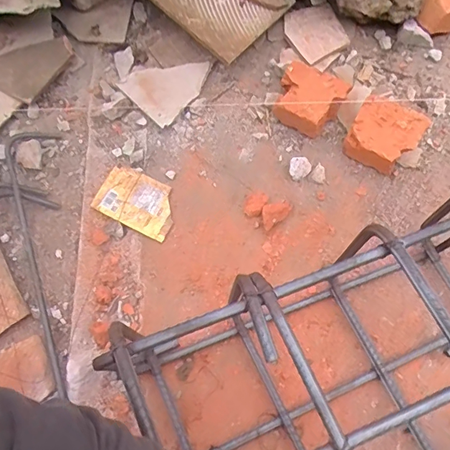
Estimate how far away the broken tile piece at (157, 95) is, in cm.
62.2
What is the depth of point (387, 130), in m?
0.554
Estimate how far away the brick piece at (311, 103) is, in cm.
60.0
